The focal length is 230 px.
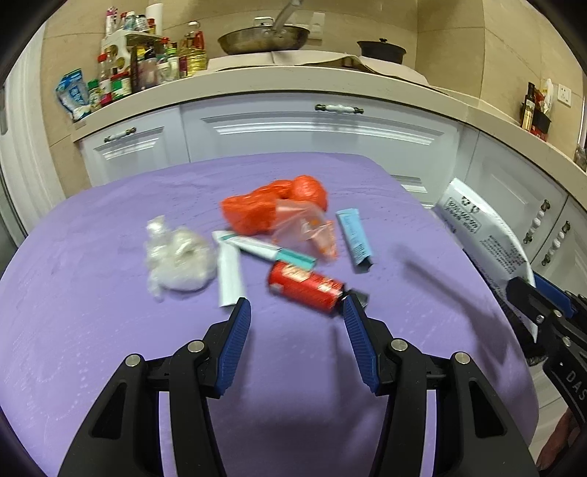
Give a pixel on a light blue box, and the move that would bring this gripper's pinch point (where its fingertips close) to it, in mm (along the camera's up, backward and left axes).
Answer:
[356, 235], offset (44, -62, -52)

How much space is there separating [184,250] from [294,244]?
3.45 inches

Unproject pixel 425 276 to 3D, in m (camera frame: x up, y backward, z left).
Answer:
(-0.027, -0.176, -0.114)

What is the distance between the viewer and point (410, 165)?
58.2 cm

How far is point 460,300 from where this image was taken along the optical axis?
0.512ft

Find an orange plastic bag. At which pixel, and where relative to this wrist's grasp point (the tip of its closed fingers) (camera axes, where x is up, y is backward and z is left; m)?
(272, 206), offset (0.069, -0.056, 0.021)

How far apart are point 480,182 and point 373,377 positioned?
0.691m

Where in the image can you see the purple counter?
(92, 312)

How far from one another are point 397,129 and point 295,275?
1.826ft

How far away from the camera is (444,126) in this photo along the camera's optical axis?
0.482 meters

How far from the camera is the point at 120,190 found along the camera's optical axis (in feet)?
0.997

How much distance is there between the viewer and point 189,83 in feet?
1.237

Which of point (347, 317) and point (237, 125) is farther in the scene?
point (237, 125)

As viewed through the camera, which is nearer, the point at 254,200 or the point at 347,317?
the point at 347,317

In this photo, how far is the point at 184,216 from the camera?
24.0 centimetres

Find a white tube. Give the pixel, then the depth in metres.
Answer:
[229, 277], 0.164 metres

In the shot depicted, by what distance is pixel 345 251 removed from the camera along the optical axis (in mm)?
198

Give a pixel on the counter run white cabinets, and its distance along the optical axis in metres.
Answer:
(312, 136), 0.519 metres

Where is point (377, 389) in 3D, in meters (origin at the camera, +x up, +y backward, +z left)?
(-0.048, -0.062, -0.027)

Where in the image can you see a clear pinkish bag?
(305,229)

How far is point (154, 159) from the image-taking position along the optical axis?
0.499m

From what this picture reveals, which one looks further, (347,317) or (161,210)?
(161,210)

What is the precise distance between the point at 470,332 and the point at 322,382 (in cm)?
12.7
